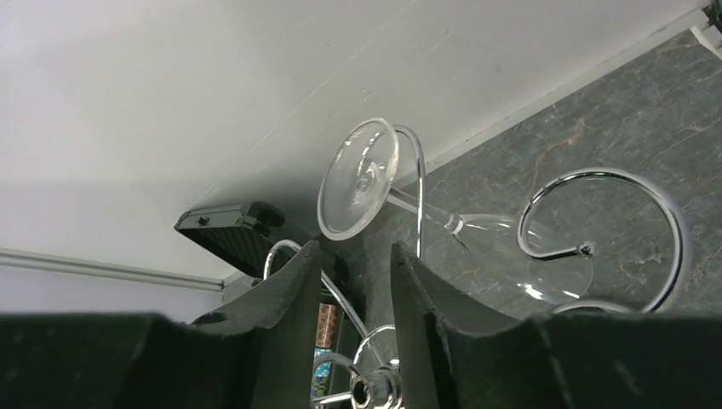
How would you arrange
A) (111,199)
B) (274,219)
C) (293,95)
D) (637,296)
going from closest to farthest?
(637,296)
(293,95)
(274,219)
(111,199)

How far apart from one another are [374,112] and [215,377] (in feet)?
1.64

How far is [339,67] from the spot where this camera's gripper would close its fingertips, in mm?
352

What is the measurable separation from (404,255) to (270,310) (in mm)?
56

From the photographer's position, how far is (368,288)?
0.64m

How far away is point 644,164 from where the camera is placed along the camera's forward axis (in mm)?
394

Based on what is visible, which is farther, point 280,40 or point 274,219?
point 274,219

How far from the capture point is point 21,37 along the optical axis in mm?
388

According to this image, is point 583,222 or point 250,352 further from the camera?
point 583,222

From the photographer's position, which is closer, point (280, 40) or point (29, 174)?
point (280, 40)

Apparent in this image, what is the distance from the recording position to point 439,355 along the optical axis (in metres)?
0.06

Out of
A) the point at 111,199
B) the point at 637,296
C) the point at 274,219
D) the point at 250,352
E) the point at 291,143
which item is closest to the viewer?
the point at 250,352

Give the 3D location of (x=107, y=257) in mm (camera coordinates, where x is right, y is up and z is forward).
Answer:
(-621, -128, 901)

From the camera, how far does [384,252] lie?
638mm

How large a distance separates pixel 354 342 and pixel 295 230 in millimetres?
218

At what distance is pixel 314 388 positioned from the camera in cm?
58.0

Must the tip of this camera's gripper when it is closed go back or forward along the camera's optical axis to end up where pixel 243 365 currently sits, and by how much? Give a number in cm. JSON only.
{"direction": "back", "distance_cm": 9.8}

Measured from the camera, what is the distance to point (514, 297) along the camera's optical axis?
0.46 meters

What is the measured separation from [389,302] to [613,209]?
1.115ft

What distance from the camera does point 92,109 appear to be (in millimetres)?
482

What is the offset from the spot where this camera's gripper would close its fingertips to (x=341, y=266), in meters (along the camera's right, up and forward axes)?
(-0.027, -0.082, 0.452)

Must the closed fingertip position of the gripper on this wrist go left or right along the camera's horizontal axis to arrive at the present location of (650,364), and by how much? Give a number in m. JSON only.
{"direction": "right", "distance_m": 0.027}

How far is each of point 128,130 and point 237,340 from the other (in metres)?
0.58

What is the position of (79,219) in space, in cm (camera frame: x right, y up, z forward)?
(-55.8, -2.7, 72.7)

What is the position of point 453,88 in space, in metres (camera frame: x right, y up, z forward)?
(0.125, 0.155, 0.486)

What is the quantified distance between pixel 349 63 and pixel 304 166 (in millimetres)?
228

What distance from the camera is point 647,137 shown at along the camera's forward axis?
39.8 cm
